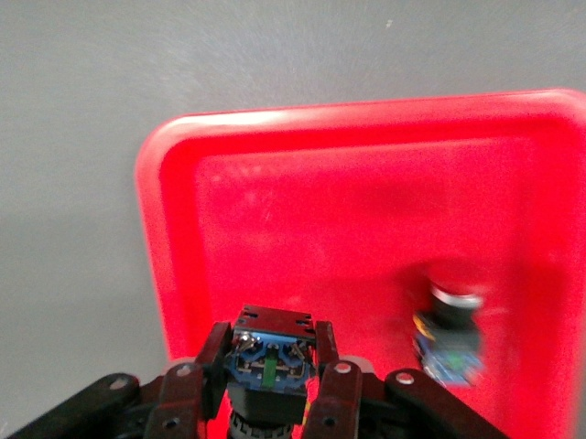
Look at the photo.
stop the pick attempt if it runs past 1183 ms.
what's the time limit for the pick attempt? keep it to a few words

1183 ms

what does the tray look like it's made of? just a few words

smooth, shiny plastic

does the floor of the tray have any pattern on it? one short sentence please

no, it's plain with just some shine and soft shadows.

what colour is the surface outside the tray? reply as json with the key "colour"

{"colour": "grey"}

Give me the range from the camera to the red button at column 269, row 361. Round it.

14 cm

